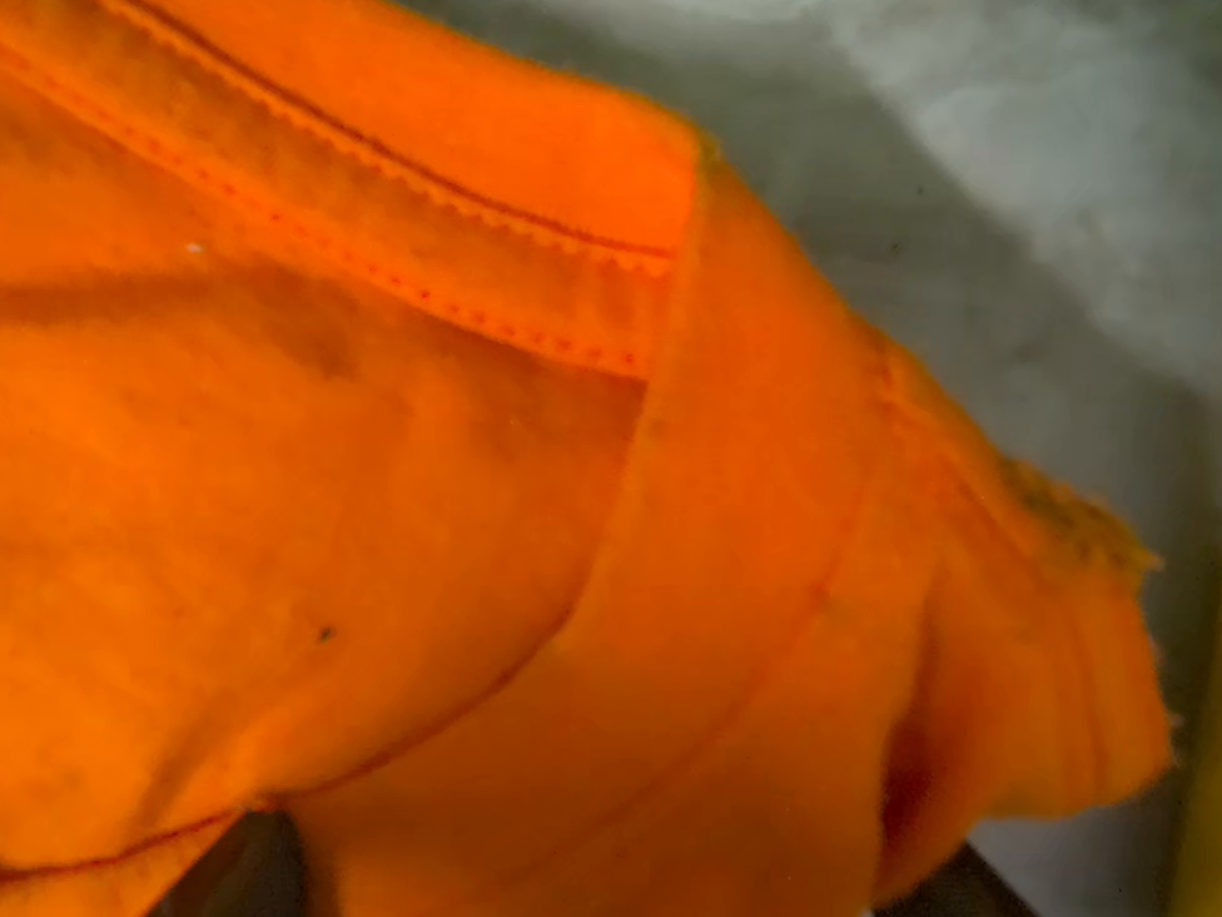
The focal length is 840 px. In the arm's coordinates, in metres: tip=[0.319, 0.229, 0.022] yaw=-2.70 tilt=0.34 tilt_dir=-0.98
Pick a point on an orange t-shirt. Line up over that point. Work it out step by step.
Orange t-shirt: pixel (254, 414)
Where the gripper would land: (598, 850)
Error right in the picture ≈ -0.036 m
Error up in the picture ≈ 0.047 m
Picture right, in the arm's axes = (cos(yaw), sin(yaw)) = (cos(-2.70), sin(-2.70)) = (-0.904, -0.427)
Picture up, in the arm's axes = (-sin(yaw), cos(yaw)) = (0.427, -0.904)
Move = error right * picture right + error up * picture up = -0.036 * (-0.904, -0.427) + 0.047 * (0.427, -0.904) = (0.053, -0.027) m
Target = tip + move = (0.319, 0.229) + (0.053, -0.027) = (0.372, 0.202) m
Length of the move = sqrt(0.053^2 + (-0.027)^2) = 0.059 m
Already lined up (within 0.02 m)? 0.059 >= 0.02, so no
